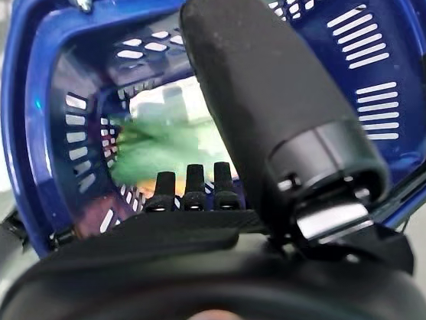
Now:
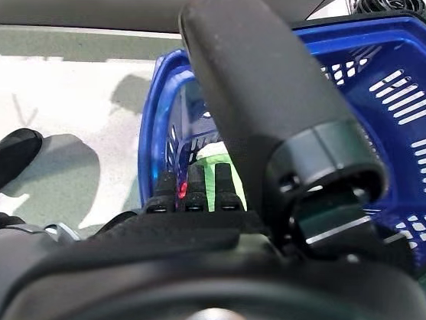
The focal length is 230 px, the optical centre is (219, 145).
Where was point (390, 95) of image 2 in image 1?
[347, 34]
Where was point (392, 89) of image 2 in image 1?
[350, 28]
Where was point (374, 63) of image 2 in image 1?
out of view
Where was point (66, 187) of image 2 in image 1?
out of view
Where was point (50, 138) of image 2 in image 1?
out of view
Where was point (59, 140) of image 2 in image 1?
out of view
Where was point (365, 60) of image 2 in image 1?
out of view
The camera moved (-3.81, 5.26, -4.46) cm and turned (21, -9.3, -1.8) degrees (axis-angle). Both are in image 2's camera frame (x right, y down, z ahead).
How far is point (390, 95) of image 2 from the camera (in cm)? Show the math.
In image 1: (347, 34)
Lens distortion: small
Without the rotation = (347, 34) rotated by (-21, 9.3, 1.8) degrees = (387, 124)
Disparity in y = 124 - 95 = 29 px
Pixels from centre = 124 - 145 = -21 px
Depth = (focal length × move down - pixels from centre × move ahead) / disparity = (230 × 5.26 - (-21) × (-4.46)) / 29 = (1209.8 - 93.66) / 29 = 1116.14 / 29 = 38.5 cm
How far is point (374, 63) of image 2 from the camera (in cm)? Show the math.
In image 1: out of view, so can't triangulate
Depth ≈ 35.6 cm
